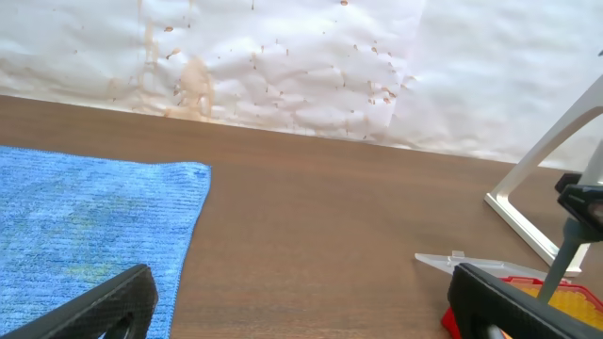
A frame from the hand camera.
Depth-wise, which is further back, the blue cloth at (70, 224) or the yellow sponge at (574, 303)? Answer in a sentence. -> For the blue cloth at (70, 224) versus the yellow sponge at (574, 303), the deeper object is the blue cloth.
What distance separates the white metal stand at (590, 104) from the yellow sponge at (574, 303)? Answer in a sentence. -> distance from the white metal stand at (590, 104) to the yellow sponge at (574, 303) is roughly 25.3 cm
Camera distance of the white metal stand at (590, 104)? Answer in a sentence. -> Along the camera's viewing axis, the white metal stand at (590, 104) is 37.3 cm out.
